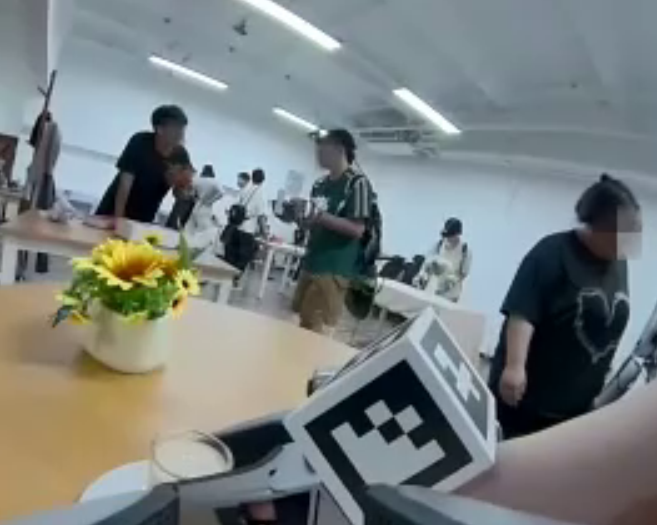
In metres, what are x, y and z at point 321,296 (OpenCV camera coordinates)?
(-0.042, 0.199, 2.235)

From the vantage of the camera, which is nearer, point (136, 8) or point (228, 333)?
point (228, 333)

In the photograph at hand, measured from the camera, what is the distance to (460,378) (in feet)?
0.523

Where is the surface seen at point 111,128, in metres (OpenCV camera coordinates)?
(-3.406, -2.241, 5.353)

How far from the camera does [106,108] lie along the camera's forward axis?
5256mm

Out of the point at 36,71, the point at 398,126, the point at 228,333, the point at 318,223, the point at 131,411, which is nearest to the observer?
the point at 131,411

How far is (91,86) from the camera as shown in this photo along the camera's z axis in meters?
5.071

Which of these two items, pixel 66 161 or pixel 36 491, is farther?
pixel 66 161

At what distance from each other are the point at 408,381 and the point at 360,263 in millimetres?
2131

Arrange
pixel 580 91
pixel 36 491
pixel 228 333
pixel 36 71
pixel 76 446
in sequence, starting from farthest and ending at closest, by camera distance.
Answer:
pixel 580 91 → pixel 36 71 → pixel 228 333 → pixel 76 446 → pixel 36 491

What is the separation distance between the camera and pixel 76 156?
513.5 cm

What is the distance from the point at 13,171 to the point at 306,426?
6708 mm

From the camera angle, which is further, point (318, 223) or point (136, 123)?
point (136, 123)

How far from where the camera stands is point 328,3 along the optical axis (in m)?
3.918

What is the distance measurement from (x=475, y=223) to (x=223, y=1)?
4601 millimetres

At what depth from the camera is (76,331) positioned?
0.518 m

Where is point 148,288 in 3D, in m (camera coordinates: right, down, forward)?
(-0.225, 0.030, 0.438)

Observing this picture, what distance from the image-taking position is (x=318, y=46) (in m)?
4.812

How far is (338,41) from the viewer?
338.9 centimetres

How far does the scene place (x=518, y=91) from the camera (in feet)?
15.558

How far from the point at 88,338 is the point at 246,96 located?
6739 millimetres

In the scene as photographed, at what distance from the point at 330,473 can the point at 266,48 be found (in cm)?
591.2

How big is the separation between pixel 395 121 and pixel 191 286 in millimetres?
6453
